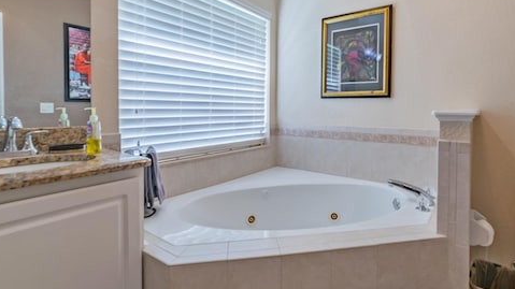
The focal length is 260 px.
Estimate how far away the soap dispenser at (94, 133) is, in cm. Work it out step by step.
Endpoints: (93, 106), (94, 154)
Real size ≈ 23.6 cm
Size in the image = sqrt((94 - 93)^2 + (154 - 106)^2) = 48 px
Depth = focal length * real size / size in the image = 260 * 23.6 / 48 = 127.8 cm
